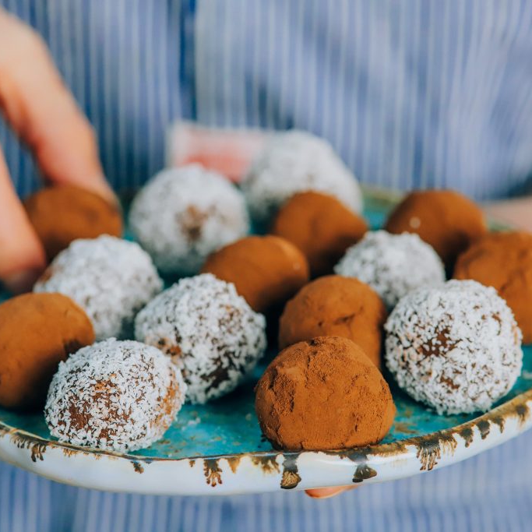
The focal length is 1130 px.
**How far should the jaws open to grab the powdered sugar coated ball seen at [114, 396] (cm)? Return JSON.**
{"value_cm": 3.8}

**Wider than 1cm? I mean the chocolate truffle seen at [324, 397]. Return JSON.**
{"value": true}

